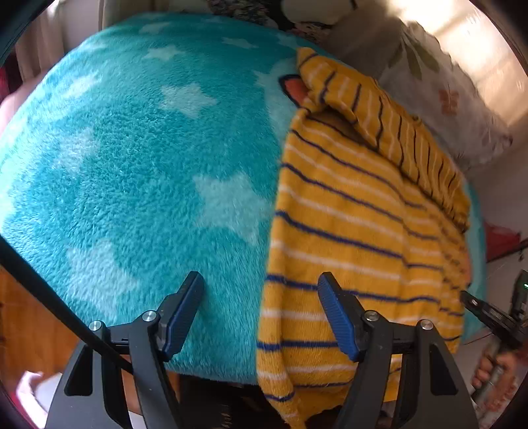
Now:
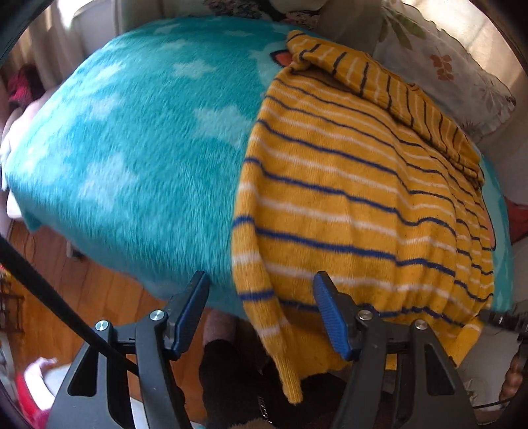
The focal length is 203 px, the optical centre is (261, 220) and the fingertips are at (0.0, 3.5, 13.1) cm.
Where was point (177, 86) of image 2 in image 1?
[168, 128]
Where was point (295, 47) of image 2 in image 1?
[312, 80]
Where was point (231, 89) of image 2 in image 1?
[238, 142]
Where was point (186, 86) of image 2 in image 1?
[180, 131]
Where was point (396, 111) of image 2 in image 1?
[406, 168]
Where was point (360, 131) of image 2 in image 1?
[375, 208]
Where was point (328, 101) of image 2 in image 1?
[345, 162]
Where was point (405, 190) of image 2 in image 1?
[404, 266]
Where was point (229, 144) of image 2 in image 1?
[242, 239]
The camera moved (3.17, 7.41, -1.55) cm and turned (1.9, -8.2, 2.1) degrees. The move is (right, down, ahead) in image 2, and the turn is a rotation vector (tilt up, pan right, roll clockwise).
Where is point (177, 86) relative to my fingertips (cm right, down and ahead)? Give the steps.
Match in image 1: (168, 128)
Lens distortion: too large to triangulate
Depth by eye ~ 16.4 cm
Right of the camera ~ -8.8 cm
Down from the camera ~ -13.9 cm
From the fingertips = (right, down, depth) - fingertips = (-8.8, -13.9, 16.4) - (0.0, 3.5, 13.1) = (-8.8, -17.4, 3.3) cm
Between the fingers? no
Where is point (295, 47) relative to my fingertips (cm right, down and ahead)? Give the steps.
Match in image 1: (312, 80)
Lens distortion: large, but it has little effect on this depth
Without the rotation = (312, 80) rotated by (-1.9, 8.2, -2.1) degrees = (337, 81)
Disparity in x = 337 - 295 = 42 px
Pixels from centre = 337 - 261 = 76 px
Depth = (focal length * move right - pixels from centre * move ahead) / disparity = (203 * 3.17 - 76 * (-1.55)) / 42 = (643.51 - (-117.8)) / 42 = 761.31 / 42 = 18.1 cm
Right of the camera ~ 4.2 cm
Down from the camera ~ -21.5 cm
From the fingertips = (right, down, depth) - fingertips = (4.2, -21.5, 18.1) - (0.0, 3.5, 13.1) = (4.2, -25.0, 5.0) cm
Between the fingers? no
